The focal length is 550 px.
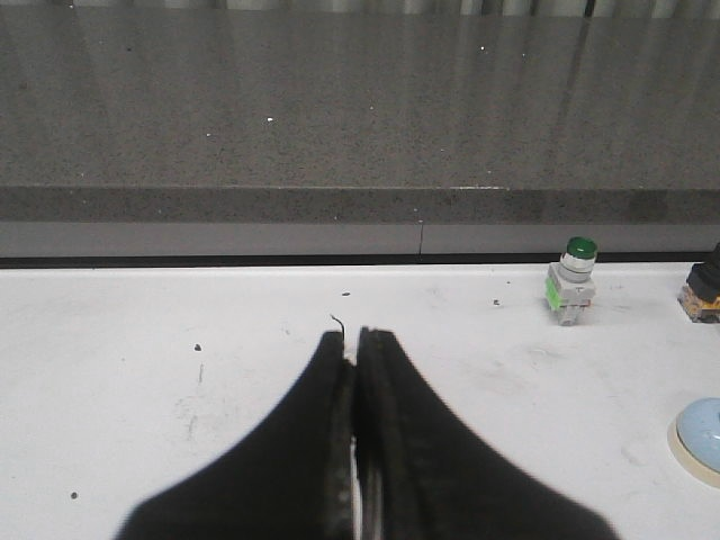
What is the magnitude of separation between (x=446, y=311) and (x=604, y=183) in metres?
0.195

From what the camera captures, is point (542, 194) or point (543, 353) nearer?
point (543, 353)

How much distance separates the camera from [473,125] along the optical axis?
63.6 centimetres

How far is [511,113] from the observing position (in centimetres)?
66.5

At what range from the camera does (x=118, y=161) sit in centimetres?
54.5

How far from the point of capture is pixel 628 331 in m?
0.504

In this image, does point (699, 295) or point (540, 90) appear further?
point (540, 90)

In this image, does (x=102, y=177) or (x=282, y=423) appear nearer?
(x=282, y=423)

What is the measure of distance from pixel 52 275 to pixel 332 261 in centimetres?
27.7

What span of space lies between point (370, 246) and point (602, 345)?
236 millimetres

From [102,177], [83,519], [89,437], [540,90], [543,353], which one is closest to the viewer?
[83,519]

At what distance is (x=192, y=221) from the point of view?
53.4 centimetres

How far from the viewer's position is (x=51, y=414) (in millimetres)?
420

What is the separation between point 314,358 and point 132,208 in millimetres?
464

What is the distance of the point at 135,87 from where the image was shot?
699mm

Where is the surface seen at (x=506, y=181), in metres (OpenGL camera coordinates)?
(0.141, 0.061, -0.533)

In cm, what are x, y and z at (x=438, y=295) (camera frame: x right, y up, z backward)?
(7.6, -4.9, -54.1)

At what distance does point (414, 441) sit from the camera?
7.6 centimetres

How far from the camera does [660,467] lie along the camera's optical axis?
0.396 meters

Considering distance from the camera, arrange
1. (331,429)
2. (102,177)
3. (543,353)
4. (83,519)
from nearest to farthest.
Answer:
1. (331,429)
2. (83,519)
3. (543,353)
4. (102,177)

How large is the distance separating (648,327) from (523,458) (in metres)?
0.198

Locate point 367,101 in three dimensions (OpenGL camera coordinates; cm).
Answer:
(0.8, 17.8, -68.7)

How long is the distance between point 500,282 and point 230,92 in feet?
1.329
